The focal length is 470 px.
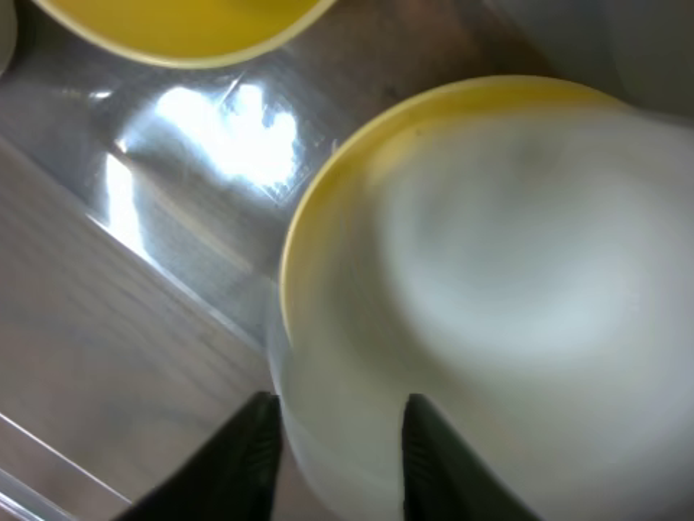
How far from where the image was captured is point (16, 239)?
0.199 m

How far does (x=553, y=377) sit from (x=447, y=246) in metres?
0.065

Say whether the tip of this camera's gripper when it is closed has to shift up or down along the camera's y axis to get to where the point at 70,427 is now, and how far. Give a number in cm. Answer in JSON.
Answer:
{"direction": "down", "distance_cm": 5.3}

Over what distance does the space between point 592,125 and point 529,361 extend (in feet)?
0.279

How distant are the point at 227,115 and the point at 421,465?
139 millimetres

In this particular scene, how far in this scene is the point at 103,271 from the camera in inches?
7.97

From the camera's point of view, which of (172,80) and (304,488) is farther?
(304,488)

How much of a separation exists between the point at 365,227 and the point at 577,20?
96 mm

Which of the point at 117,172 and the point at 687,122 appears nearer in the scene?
the point at 687,122

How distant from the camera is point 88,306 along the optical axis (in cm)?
21.0

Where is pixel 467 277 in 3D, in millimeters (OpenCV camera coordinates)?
(42, 6, 166)

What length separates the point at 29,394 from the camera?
234 mm

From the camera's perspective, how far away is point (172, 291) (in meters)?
0.203

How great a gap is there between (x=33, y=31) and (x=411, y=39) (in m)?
0.135

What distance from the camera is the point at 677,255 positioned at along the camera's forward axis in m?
0.165

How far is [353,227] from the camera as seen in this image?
15.4 cm

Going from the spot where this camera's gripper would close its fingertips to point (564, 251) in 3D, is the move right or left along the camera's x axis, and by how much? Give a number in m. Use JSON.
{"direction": "right", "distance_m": 0.078}

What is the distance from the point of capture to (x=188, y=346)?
215 millimetres

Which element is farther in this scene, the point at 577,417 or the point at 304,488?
the point at 304,488

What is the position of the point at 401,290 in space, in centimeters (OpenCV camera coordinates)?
(1.9, 1.0, 16.7)

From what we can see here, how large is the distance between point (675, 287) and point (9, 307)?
0.915 feet

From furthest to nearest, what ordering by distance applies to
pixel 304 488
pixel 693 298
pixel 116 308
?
pixel 304 488, pixel 116 308, pixel 693 298

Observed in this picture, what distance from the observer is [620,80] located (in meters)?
0.158

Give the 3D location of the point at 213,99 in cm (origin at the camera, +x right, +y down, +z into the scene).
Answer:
(-4.9, -5.9, 16.9)

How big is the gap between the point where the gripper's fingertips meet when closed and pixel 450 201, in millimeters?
90

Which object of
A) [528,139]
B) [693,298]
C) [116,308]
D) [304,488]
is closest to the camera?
[528,139]

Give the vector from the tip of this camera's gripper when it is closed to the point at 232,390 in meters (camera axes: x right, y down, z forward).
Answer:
(-0.052, 0.027, 0.128)
